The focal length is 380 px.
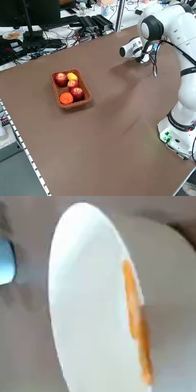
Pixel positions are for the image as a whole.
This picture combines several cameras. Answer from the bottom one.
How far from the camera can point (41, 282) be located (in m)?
0.426

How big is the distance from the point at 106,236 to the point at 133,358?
0.074 metres

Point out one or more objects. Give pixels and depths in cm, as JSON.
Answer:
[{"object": "brush", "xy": [138, 320], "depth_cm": 13.7}, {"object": "plate", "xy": [86, 335], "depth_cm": 23.9}]

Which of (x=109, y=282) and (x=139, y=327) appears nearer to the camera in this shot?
(x=139, y=327)

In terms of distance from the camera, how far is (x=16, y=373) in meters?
0.617

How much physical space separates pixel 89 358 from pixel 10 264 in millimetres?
313

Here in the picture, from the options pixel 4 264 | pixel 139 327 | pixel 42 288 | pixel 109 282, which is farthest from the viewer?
pixel 4 264

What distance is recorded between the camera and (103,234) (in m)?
0.205

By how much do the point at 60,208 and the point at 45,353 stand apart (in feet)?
0.592

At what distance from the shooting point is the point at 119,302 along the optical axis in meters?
0.236

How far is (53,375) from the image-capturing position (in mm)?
435

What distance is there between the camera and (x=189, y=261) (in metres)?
0.166

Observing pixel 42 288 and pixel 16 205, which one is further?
pixel 16 205

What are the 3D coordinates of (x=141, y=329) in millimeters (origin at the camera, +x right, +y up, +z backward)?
(16, -13, -136)

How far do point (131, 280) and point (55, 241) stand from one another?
0.051 metres

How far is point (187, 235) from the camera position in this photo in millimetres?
185

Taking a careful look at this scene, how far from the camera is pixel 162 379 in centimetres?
14.8

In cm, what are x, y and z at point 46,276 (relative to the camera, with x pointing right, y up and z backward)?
(-5.1, 1.8, -40.8)
